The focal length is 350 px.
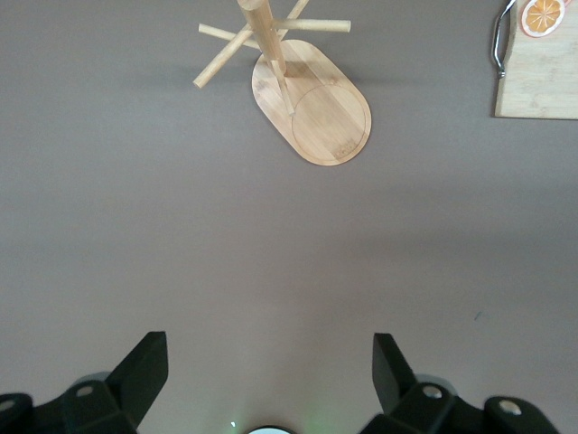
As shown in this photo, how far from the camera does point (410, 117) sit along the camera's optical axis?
57.1cm

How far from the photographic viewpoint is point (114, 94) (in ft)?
1.90

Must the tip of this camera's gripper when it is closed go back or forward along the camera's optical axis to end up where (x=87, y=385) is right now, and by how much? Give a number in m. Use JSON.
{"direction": "back", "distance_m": 0.058}

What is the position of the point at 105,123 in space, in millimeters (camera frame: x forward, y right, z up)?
(589, -316, 165)

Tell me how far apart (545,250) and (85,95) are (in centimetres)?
83.4

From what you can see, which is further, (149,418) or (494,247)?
(149,418)

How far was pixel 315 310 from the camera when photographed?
0.65 metres

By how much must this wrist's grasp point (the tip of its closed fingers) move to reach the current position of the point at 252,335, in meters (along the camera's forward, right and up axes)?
(0.497, -0.064, -0.155)

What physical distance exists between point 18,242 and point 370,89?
0.68 meters

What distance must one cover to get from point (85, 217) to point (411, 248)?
0.58 m

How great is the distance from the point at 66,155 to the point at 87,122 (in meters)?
0.07

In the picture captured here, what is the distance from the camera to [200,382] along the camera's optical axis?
2.255 feet

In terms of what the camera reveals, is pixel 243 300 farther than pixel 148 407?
Yes

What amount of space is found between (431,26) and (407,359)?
57.8 cm

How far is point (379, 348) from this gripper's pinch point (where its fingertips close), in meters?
0.05

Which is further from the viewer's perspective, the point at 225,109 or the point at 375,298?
the point at 375,298

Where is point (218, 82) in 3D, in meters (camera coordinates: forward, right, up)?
(0.570, -0.120, 0.225)

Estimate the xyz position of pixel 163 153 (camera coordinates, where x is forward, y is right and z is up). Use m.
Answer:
(0.596, -0.220, 0.115)

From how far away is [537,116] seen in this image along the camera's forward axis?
1.802ft

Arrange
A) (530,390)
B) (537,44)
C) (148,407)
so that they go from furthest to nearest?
(530,390) > (537,44) > (148,407)

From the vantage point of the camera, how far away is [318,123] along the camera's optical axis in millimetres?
568

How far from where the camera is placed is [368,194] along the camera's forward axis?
59.9 centimetres

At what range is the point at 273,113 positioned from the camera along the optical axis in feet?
1.86

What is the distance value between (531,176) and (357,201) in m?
0.29

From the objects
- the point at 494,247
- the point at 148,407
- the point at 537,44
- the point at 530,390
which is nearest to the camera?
the point at 148,407

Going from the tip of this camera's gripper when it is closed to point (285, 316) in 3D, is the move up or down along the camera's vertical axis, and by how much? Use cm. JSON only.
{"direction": "down", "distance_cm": 11.4}

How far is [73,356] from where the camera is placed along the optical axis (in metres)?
0.69
